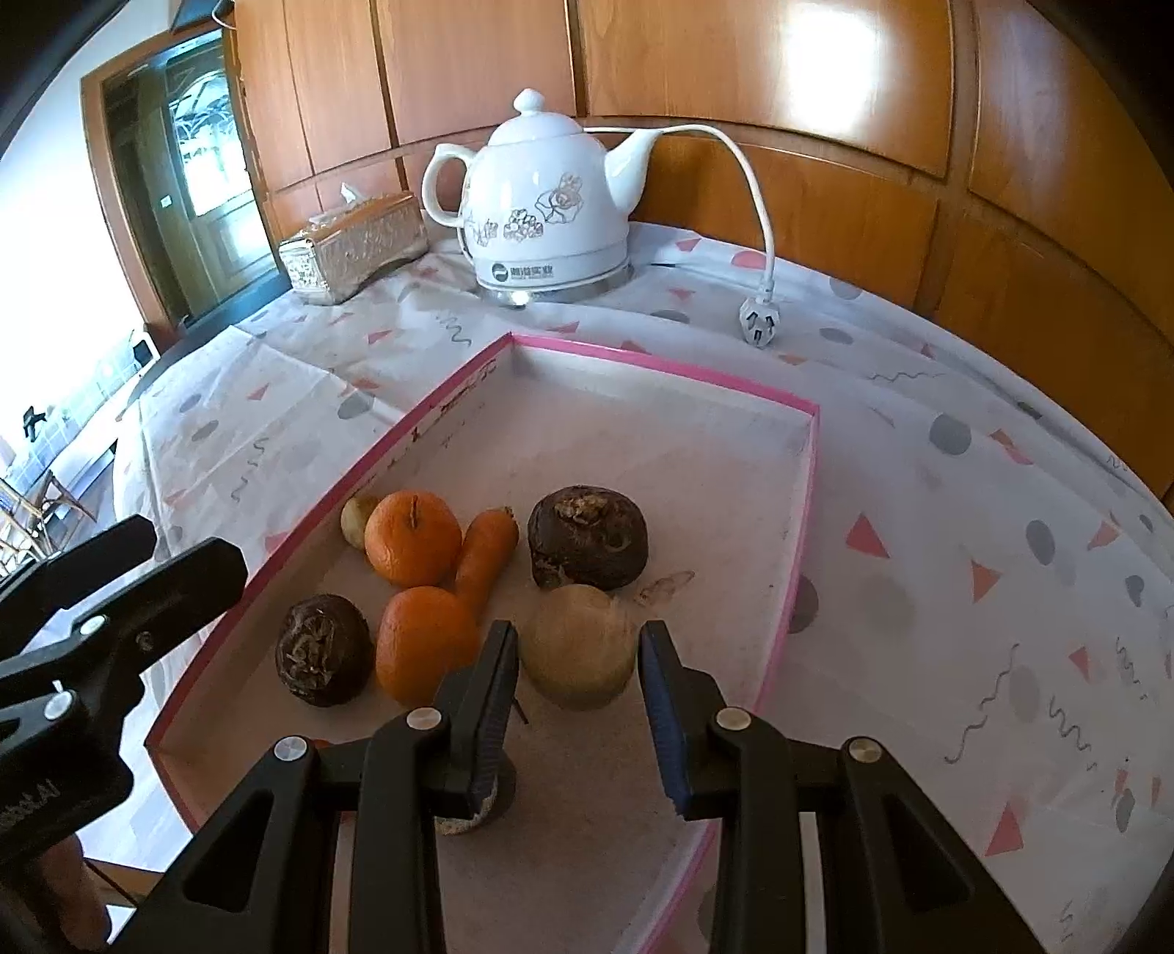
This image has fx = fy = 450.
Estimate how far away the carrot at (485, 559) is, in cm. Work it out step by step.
True size ≈ 1.9 cm
Opposite edges: (461, 547), (505, 569)
Size in the image = sqrt((505 - 461)^2 + (569 - 547)^2) = 49 px
Distance = focal length * true size / size in the image = 450 * 1.9 / 49 = 17.4 cm
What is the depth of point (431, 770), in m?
0.067
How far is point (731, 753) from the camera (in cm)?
7.0
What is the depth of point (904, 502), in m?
0.197
